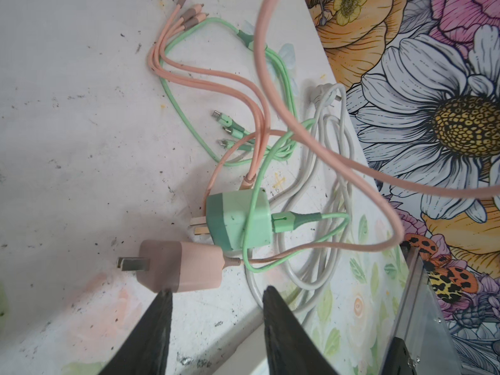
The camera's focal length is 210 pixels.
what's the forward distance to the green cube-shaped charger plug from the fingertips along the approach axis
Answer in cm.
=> 6.5 cm.
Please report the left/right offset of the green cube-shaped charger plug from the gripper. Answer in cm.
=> Right 0.5 cm.
